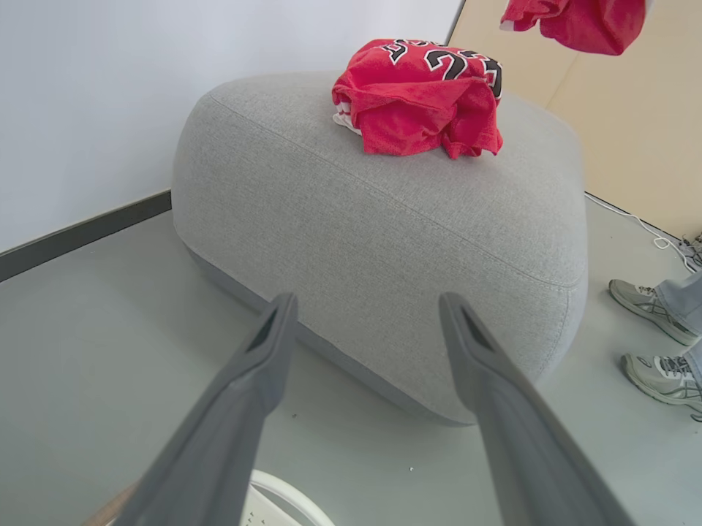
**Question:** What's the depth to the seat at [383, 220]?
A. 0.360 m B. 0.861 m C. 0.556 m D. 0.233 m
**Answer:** A.

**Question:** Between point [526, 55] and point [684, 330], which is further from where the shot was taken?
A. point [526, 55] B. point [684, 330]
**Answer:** A.

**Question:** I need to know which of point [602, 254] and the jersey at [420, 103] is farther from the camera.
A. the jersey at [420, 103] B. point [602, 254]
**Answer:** B.

